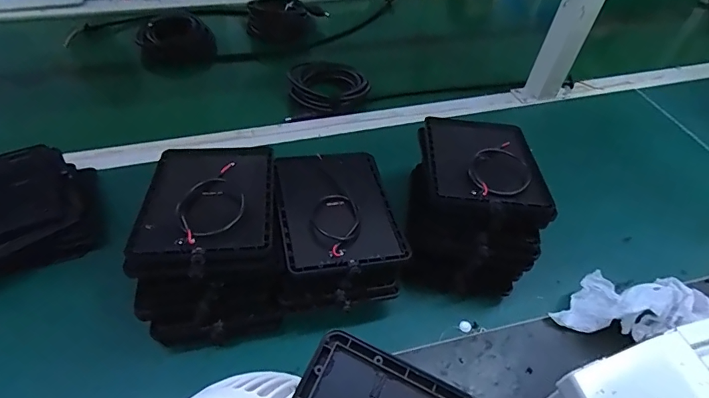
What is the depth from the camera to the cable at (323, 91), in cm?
69.3
